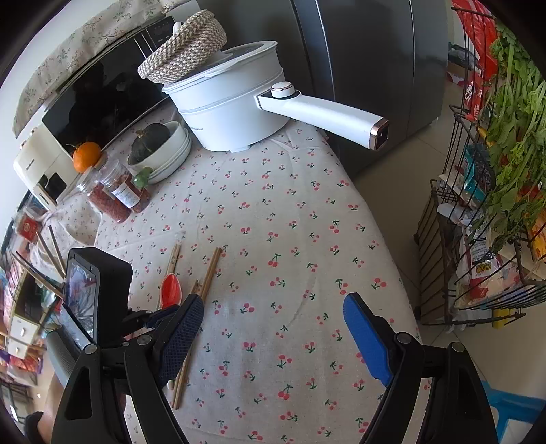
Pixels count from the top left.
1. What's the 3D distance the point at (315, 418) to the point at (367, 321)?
around 15.2 cm
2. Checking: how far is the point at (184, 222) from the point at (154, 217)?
around 9.1 cm
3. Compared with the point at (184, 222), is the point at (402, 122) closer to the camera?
no
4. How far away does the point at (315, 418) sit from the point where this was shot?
around 14.9 cm
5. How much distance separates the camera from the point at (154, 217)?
around 36.4 cm
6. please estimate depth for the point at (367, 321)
around 8.6 cm
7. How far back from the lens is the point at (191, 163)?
around 41.4 cm
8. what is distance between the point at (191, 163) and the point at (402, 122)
around 70.2 cm
